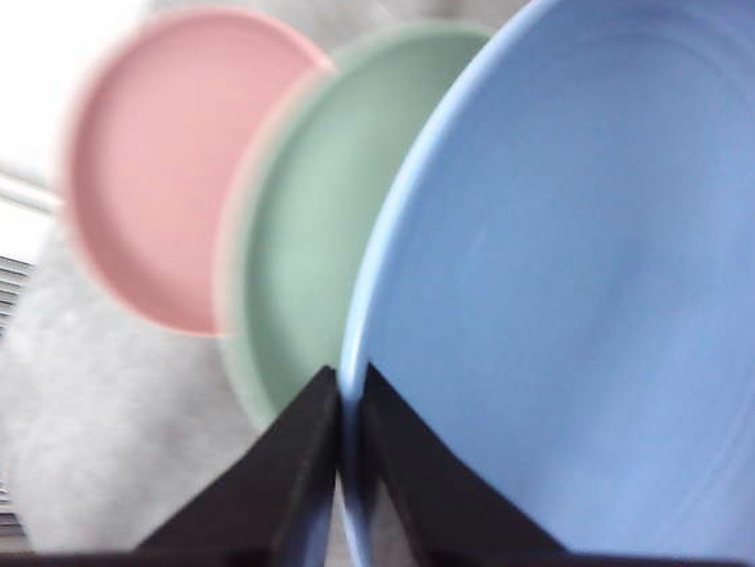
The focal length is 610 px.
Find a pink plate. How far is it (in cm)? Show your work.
Pixel: (170, 115)
Opposite edges: (115, 293), (236, 10)
Size in pixels = sqrt((236 - 115)**2 + (293 - 10)**2) = 308 px
True size ~ 17.8 cm
Depth = focal length * true size / size in pixels = 610 * 17.8 / 308 = 35.3 cm
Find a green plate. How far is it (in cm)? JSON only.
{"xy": [315, 193], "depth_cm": 24.3}
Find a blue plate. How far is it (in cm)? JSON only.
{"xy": [561, 292], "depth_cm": 16.4}
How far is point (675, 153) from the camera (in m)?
0.168
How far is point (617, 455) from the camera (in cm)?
17.5
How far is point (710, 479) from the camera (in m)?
0.177
